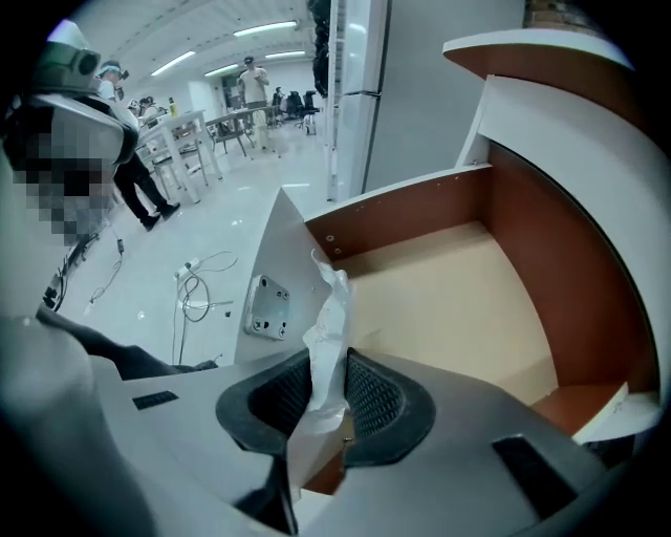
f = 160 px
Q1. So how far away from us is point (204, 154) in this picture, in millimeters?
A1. around 1332 millimeters

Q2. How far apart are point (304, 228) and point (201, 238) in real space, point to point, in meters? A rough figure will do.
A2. around 1.08 meters

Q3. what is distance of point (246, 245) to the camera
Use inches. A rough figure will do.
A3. around 34 inches

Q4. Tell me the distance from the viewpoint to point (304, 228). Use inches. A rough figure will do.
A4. around 8 inches

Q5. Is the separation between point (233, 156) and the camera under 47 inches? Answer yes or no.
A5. no

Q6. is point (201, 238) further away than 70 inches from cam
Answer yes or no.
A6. no

